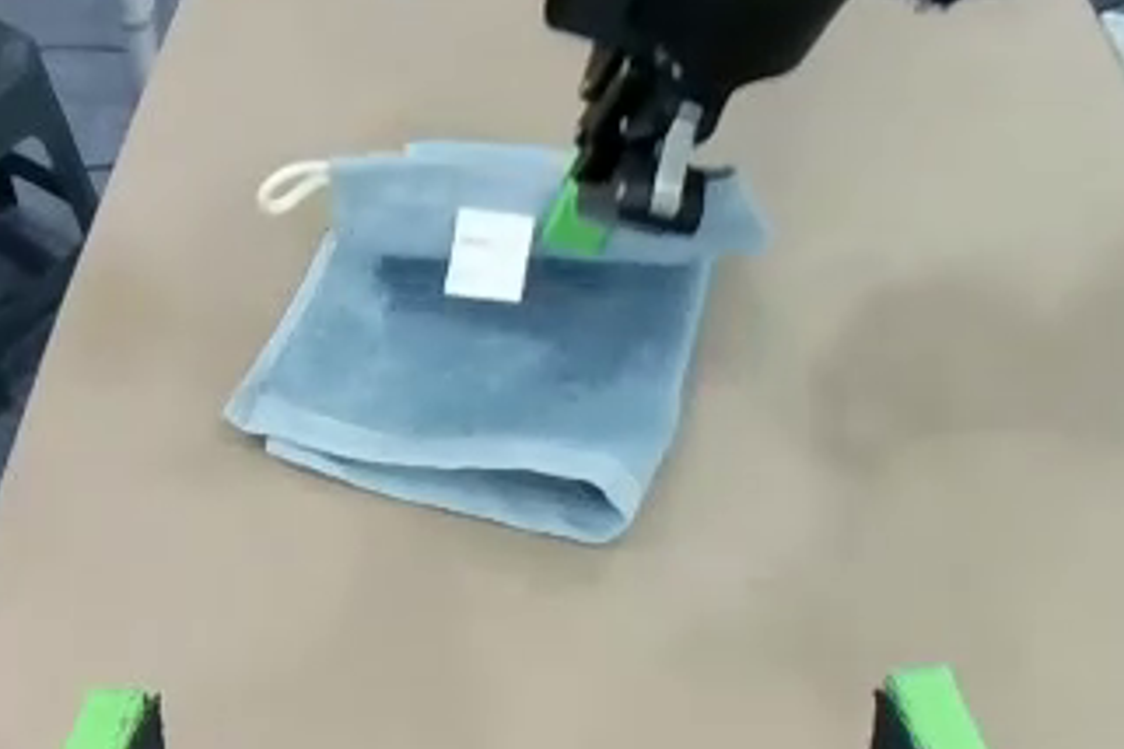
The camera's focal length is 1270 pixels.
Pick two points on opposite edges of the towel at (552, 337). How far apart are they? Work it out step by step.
Physical span ~ 18.1 cm
Edges: (324, 238), (680, 392)
Apparent span = sqrt((680 - 324)**2 + (392 - 238)**2) = 388 px
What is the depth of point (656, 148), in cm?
40.2
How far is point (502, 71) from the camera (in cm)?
68.8
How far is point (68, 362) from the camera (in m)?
0.54
